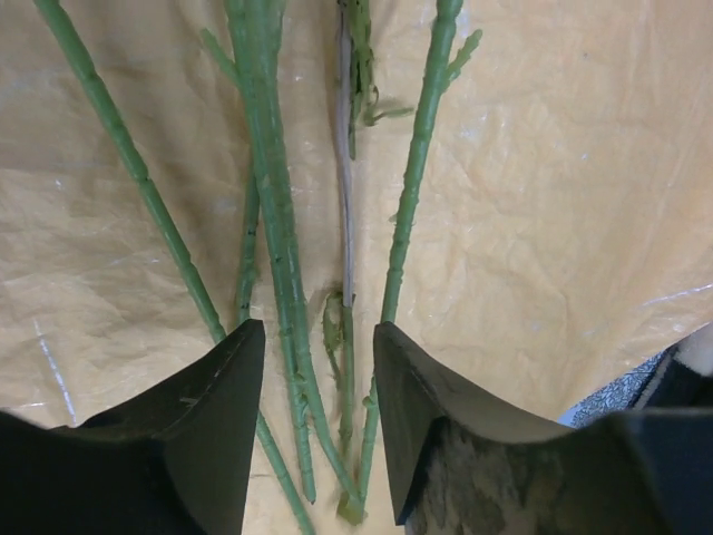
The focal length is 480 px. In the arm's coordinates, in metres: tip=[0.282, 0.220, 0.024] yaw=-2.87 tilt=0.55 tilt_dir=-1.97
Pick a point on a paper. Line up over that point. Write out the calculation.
Paper: at (603, 220)
Going straight down, the gripper lands at: (299, 304)
Gap right in the picture ≈ 0.141 m
Gap up in the picture ≈ 0.011 m
Picture right, in the arm's axes = (cos(yaw), sin(yaw)) = (cos(-2.87), sin(-2.87)) = (-0.963, -0.268)
Picture up, in the arm's axes = (-sin(yaw), cos(yaw)) = (0.268, -0.963)
Move = gap right × picture right + gap up × picture up = 0.141 × (-0.963, -0.268) + 0.011 × (0.268, -0.963) = (-0.133, -0.048) m
Target = tip + move = (0.282, 0.220) + (-0.133, -0.048) = (0.149, 0.172) m
Distance to move = √((-0.133)² + (-0.048)²) = 0.141 m
Already lined up (within 0.02 m)? 0.141 ≥ 0.02, so no
